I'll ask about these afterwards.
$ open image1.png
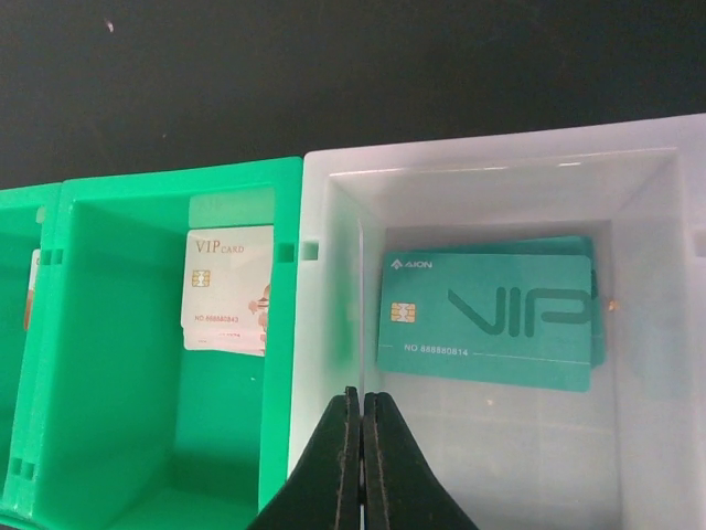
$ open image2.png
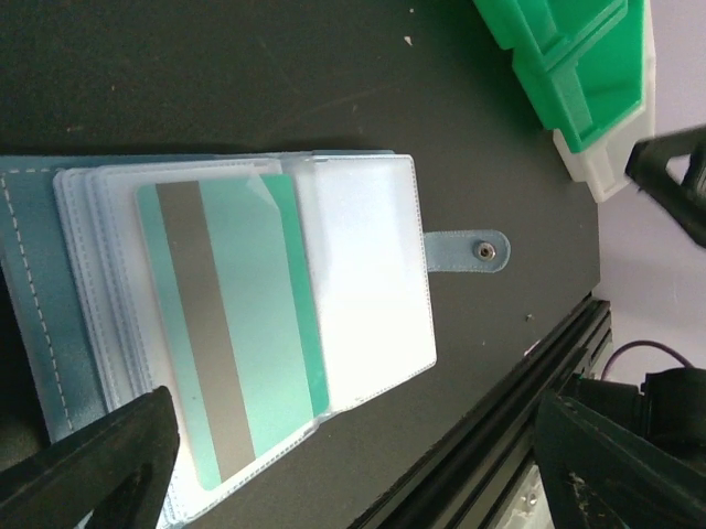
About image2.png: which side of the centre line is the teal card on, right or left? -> left
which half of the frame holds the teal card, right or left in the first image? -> right
